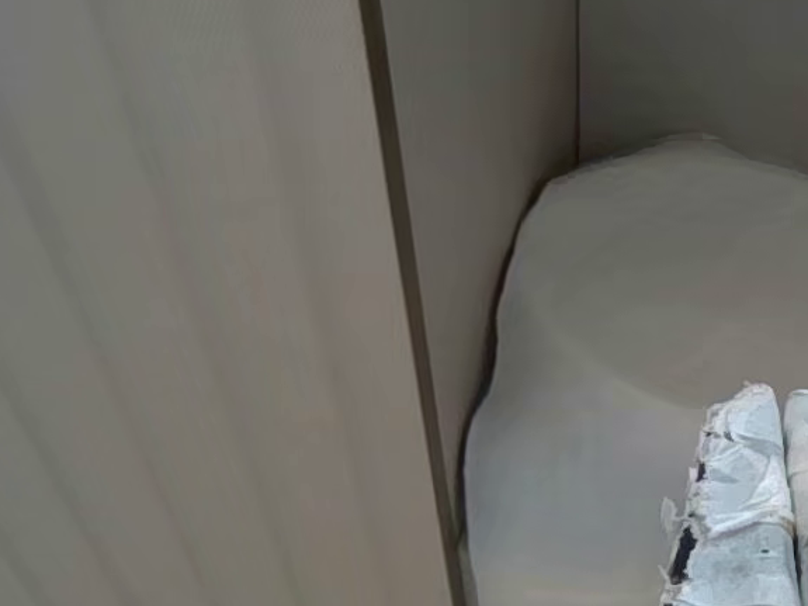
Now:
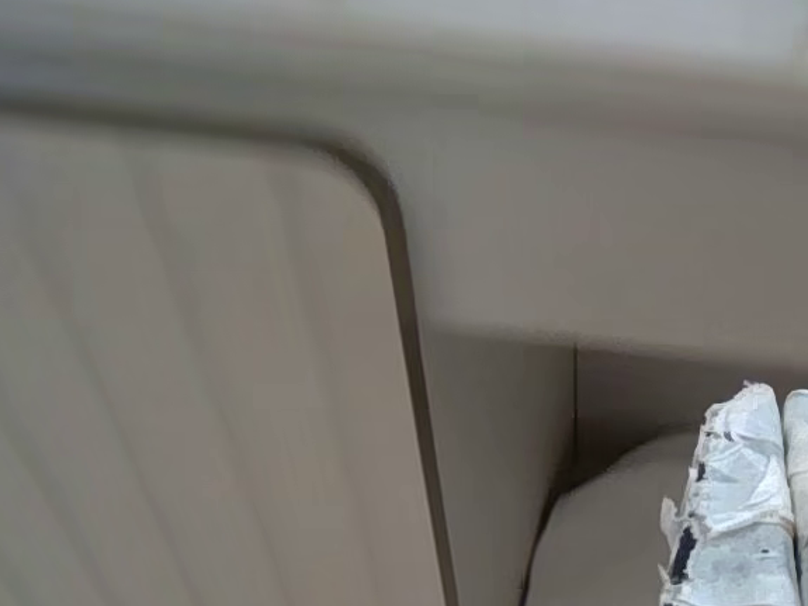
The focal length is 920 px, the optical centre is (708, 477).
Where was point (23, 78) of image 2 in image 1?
out of view
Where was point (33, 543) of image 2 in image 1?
out of view
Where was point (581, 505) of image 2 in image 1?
[586, 189]
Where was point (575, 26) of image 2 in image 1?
out of view
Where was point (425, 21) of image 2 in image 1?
out of view
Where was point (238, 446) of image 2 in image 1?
out of view
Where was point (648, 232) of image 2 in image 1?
out of view
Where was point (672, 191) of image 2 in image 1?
out of view
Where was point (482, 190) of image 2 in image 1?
out of view
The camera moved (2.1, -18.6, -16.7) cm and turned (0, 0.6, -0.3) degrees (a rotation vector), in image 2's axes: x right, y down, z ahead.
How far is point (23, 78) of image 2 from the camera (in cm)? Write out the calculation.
Same point in image 1: out of view, so can't triangulate
Depth by eye ≈ 26.4 cm
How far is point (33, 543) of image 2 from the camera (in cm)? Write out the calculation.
Same point in image 1: out of view, so can't triangulate
Depth by eye ≈ 38.6 cm
